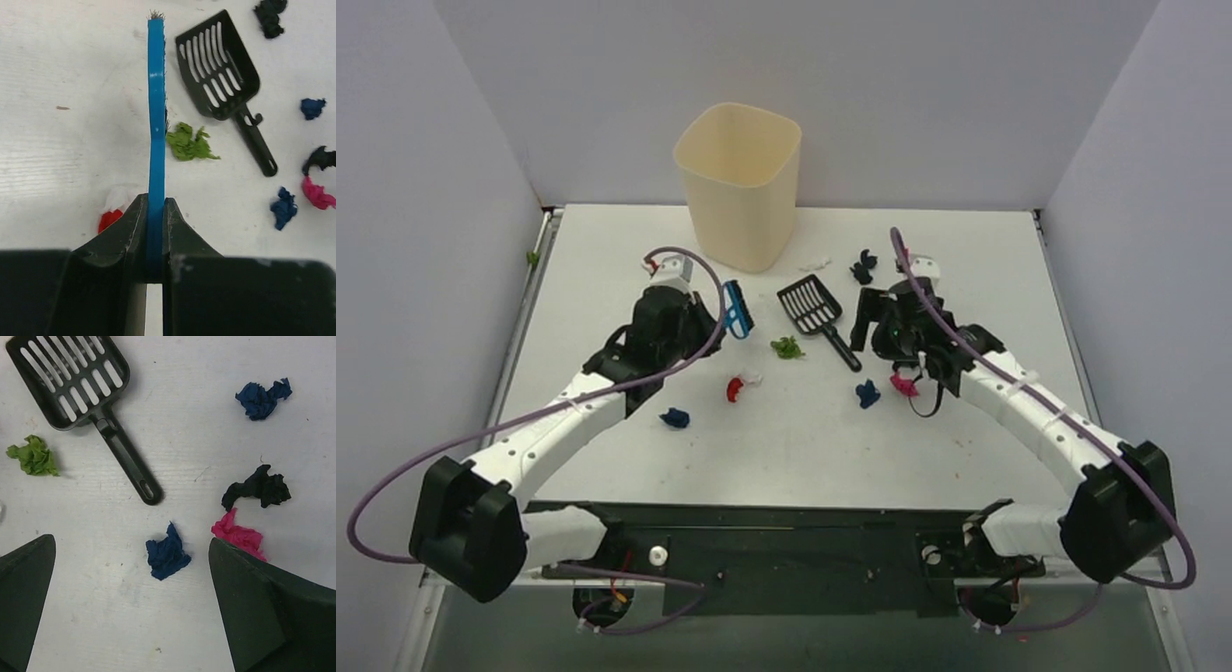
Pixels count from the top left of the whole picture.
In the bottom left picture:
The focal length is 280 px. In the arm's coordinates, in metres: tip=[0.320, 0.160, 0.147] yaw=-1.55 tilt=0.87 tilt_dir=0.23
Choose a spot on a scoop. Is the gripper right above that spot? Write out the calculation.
Scoop: pixel (72, 375)
Where the gripper would land: (168, 522)
Offset right in the picture ≈ -0.107 m
Offset up in the picture ≈ 0.160 m
Picture right, in the arm's axes = (cos(yaw), sin(yaw)) = (cos(-1.55), sin(-1.55)) = (0.021, -1.000)
Picture up, in the arm's axes = (-sin(yaw), cos(yaw)) = (1.000, 0.021)
Move = offset right · picture right + offset up · picture up = -0.107 · (0.021, -1.000) + 0.160 · (1.000, 0.021) = (0.158, 0.110) m
Target = tip + move = (0.320, 0.160) + (0.158, 0.110) = (0.478, 0.270) m
Length of the move = √(0.158² + 0.110²) = 0.193 m
Lined up (within 0.02 m)? 0.193 ≥ 0.02, so no
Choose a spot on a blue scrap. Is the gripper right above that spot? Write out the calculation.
Blue scrap: pixel (167, 550)
Where the gripper would land: (168, 522)
Offset right in the picture ≈ 0.001 m
Offset up in the picture ≈ -0.026 m
Picture right, in the arm's axes = (cos(yaw), sin(yaw)) = (cos(-1.55), sin(-1.55)) = (0.021, -1.000)
Picture up, in the arm's axes = (-sin(yaw), cos(yaw)) = (1.000, 0.021)
Move = offset right · picture right + offset up · picture up = 0.001 · (0.021, -1.000) + (-0.026) · (1.000, 0.021) = (-0.026, -0.002) m
Target = tip + move = (0.320, 0.160) + (-0.026, -0.002) = (0.294, 0.158) m
Length of the move = √((-0.026)² + (-0.002)²) = 0.026 m
Lined up (within 0.02 m)? 0.026 ≥ 0.02, so no
